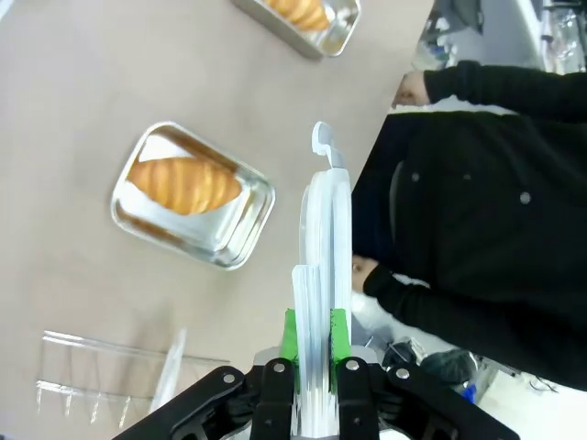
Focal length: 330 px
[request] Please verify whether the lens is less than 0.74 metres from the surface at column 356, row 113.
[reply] Yes.
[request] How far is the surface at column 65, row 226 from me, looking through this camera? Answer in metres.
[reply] It's roughly 0.334 metres from the lens.
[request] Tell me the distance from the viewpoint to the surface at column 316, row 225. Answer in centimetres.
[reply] 14.6 centimetres from the camera.
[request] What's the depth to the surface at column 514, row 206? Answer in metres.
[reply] Its depth is about 0.413 metres.
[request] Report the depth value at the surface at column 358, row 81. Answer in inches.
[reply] The surface at column 358, row 81 sits about 20.8 inches away.
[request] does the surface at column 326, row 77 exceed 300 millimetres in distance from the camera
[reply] Yes.
